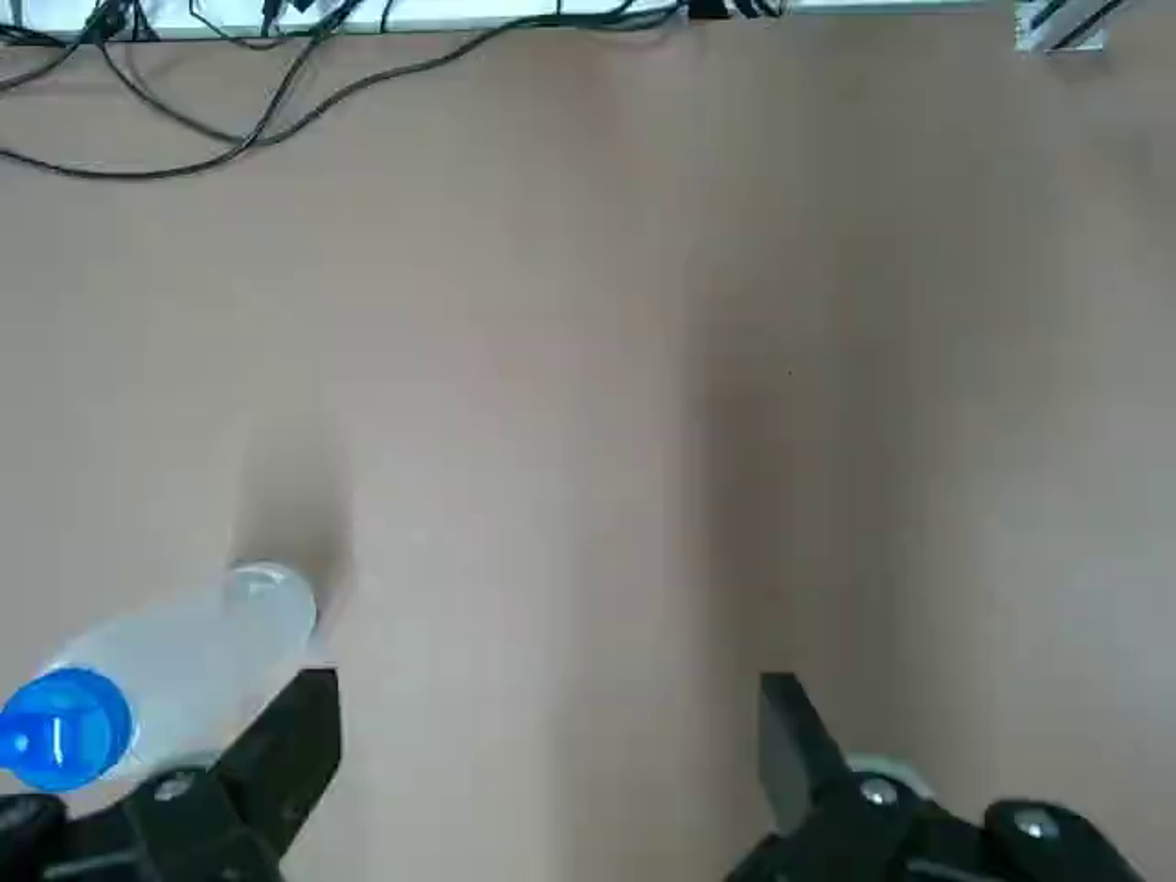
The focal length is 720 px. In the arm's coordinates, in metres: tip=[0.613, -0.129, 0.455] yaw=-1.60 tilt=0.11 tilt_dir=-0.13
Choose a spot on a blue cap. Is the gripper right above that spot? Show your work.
Blue cap: at (67, 724)
Going straight down, the gripper lands at: (584, 502)
Error right in the picture ≈ -0.267 m
Error up in the picture ≈ -0.095 m
Picture right, in the arm's axes = (cos(yaw), sin(yaw)) = (cos(-1.60), sin(-1.60)) = (-0.029, -1.000)
Picture up, in the arm's axes = (-sin(yaw), cos(yaw)) = (1.000, -0.029)
Move = error right × picture right + error up × picture up = -0.267 × (-0.029, -1.000) + (-0.095) × (1.000, -0.029) = (-0.087, 0.270) m
Target = tip + move = (0.613, -0.129) + (-0.087, 0.270) = (0.526, 0.141) m
Distance to move = √((-0.087)² + 0.270²) = 0.284 m
Lined up (within 0.02 m)? 0.284 ≥ 0.02, so no
